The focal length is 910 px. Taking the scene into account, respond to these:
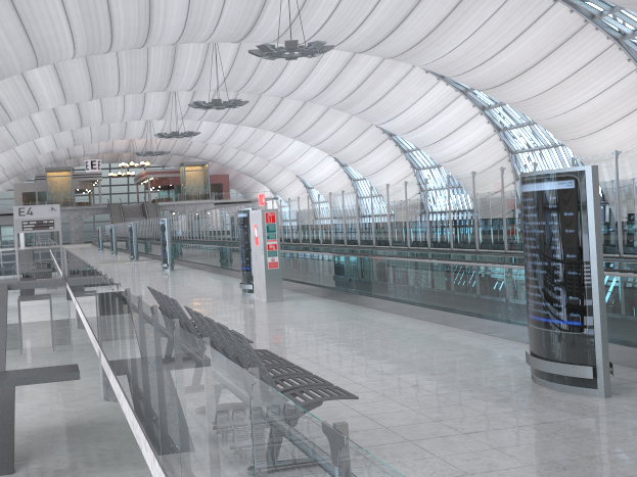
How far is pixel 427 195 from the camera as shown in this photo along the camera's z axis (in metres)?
16.8

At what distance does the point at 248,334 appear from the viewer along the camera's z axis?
1281 cm

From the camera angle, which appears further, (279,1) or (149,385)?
(279,1)

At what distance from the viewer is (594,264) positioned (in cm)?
736

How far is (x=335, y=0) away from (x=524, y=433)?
4244 centimetres

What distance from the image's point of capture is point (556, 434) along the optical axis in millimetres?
6297

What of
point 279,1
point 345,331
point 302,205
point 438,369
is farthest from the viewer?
point 279,1

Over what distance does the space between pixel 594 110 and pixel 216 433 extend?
52.8 metres

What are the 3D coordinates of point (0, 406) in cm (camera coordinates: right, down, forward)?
(-993, 524, 2826)

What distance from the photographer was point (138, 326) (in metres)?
6.96

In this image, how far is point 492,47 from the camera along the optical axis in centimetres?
5055

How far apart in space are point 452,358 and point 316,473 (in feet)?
24.6

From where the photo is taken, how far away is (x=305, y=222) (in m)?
24.7

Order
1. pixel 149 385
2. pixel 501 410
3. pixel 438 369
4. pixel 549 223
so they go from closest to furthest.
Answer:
1. pixel 149 385
2. pixel 501 410
3. pixel 549 223
4. pixel 438 369

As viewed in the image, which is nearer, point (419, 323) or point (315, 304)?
point (419, 323)

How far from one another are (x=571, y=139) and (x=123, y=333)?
51.7 metres

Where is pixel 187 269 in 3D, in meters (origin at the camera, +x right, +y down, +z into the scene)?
(-4.77, 1.12, 32.98)

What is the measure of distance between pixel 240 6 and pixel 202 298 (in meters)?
29.6

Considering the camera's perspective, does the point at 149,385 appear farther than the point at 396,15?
No

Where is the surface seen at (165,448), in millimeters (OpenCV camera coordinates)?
(-972, 1333, 5752)

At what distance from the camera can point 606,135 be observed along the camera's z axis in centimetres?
5444

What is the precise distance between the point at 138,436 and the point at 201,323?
1232 mm

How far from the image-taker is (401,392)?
805 centimetres
